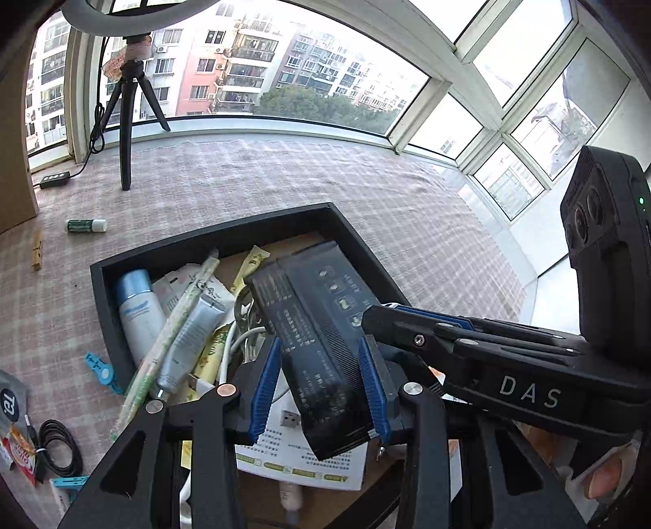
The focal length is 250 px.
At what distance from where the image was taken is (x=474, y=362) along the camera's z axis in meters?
0.064

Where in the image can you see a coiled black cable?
(57, 451)

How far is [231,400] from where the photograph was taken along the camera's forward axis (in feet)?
0.231

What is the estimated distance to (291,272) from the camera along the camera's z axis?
15.1cm

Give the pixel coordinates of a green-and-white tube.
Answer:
(86, 224)

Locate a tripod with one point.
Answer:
[125,134]

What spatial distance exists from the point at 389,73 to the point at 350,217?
0.480 m

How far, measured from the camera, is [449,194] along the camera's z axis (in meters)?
0.791

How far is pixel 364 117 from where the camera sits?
2.064 feet

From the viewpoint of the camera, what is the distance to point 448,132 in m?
0.892

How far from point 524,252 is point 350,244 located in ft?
4.202

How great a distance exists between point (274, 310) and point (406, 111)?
83.3cm

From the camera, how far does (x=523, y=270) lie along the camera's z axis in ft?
2.760

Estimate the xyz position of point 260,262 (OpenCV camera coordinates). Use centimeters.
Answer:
(-7.3, -1.6, 29.0)

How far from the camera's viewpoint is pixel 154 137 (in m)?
0.331

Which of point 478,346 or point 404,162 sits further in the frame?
point 404,162

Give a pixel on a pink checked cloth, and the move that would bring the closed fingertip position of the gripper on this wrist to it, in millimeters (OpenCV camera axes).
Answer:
[285,179], offset (-64, -205, 285)

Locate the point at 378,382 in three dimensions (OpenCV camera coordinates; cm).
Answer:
(2.0, 3.8, 8.3)

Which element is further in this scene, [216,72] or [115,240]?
[216,72]

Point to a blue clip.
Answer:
[100, 368]

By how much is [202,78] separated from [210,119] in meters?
0.098

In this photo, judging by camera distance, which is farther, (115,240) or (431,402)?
(115,240)
